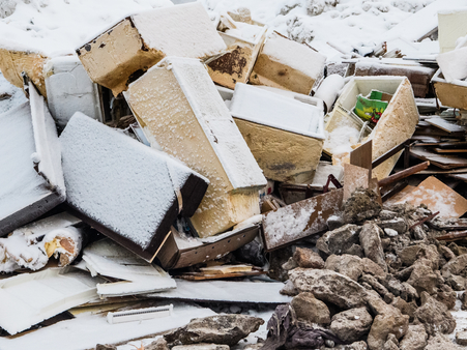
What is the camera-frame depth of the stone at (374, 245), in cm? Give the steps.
Opposite edges: (372, 221), (381, 267)
Real size across the view ≈ 25.0 cm
Size in pixels = √((381 − 372)² + (267 − 221)²) = 47 px
Focal length ≈ 600 px
Distance = focal length × real size ÷ size in pixels = 600 × 25.0 ÷ 47 = 319.1 cm
